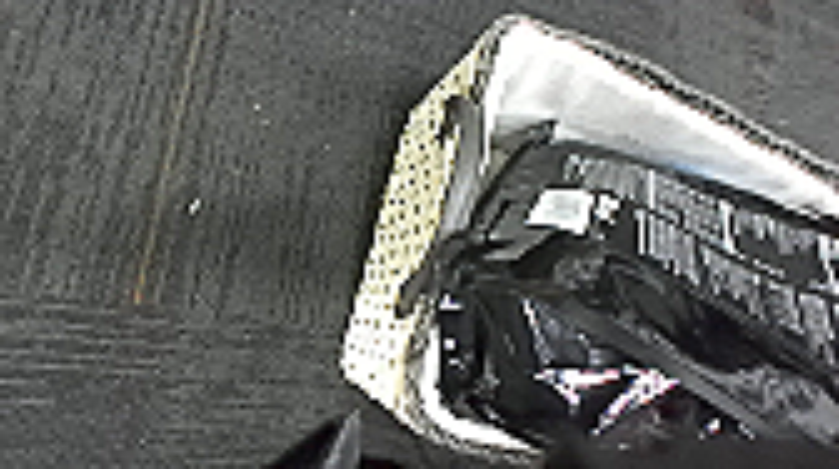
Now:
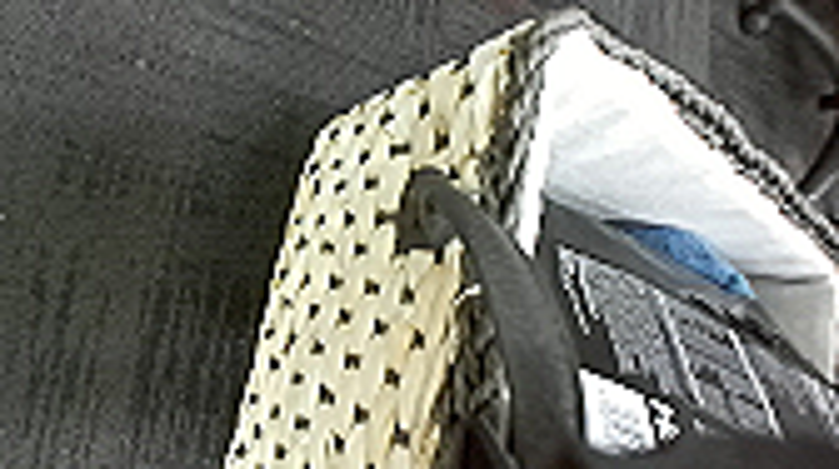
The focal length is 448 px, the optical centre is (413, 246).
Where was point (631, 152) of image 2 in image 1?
[601, 94]
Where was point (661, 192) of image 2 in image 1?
[638, 124]
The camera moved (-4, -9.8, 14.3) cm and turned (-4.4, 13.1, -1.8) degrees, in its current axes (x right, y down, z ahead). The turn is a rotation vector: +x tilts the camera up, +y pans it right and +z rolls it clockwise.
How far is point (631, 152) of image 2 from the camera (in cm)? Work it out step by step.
Same point in image 1: (601, 94)
Lens distortion: small
Without the rotation = (601, 94) rotated by (4.4, -13.1, 1.8) degrees = (498, 70)
Shift in x = 498 - 631 = -133 px
Pixels from centre = 498 - 413 = 85 px
Depth = (focal length · move right - pixels from centre · move ahead) / shift = (448 · (-4) - 85 · 14.3) / (-133) = (-1792 - 1215.5) / (-133) = -3007.5 / (-133) = 22.6 cm
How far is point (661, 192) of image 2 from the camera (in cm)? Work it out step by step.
Same point in image 1: (638, 124)
Lens distortion: small
Without the rotation = (638, 124) rotated by (4.4, -13.1, 1.8) degrees = (528, 103)
Shift in x = 528 - 661 = -133 px
Pixels from centre = 528 - 413 = 115 px
Depth = (focal length · move right - pixels from centre · move ahead) / shift = (448 · (-4) - 115 · 14.3) / (-133) = (-1792 - 1644.5) / (-133) = -3436.5 / (-133) = 25.8 cm
